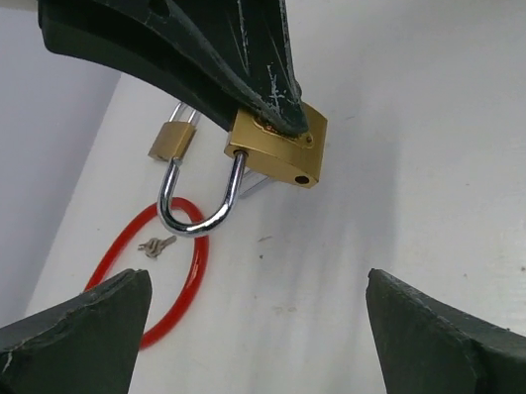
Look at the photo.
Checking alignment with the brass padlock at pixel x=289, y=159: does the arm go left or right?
right
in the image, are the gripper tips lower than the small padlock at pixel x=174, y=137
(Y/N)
Y.
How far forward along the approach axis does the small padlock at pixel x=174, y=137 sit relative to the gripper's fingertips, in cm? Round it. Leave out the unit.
32
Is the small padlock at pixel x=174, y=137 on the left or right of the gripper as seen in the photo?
left
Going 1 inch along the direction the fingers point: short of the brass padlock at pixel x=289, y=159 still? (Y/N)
Y.
